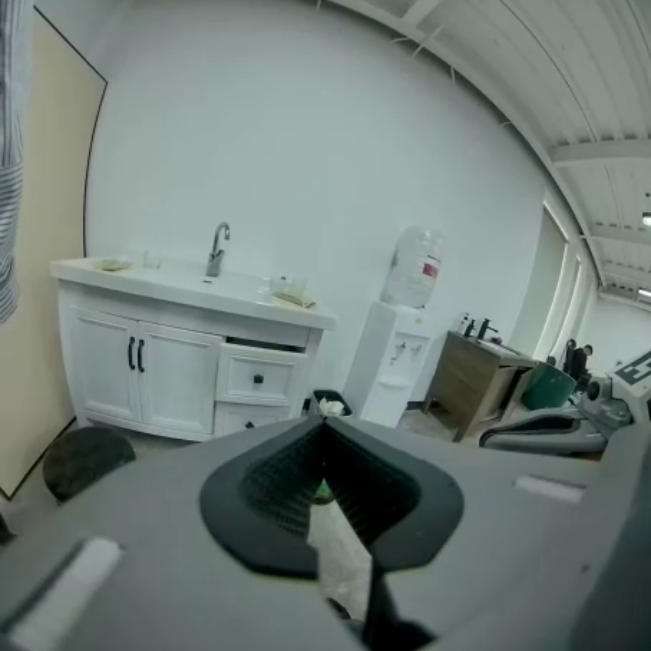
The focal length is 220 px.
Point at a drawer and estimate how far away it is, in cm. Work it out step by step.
Location: (261, 376)
Edge pixels: (218, 371), (299, 380)
Apparent span = √((299 − 218)² + (380 − 371)²) = 81 px
Physical span ≈ 27.4 cm
Distance = focal length × physical span ÷ apparent span = 220 × 27.4 ÷ 81 = 74.4 cm
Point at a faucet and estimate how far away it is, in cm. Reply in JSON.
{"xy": [214, 264], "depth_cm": 92.0}
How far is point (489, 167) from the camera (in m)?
1.262
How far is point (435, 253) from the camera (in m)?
1.067
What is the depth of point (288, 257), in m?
1.098
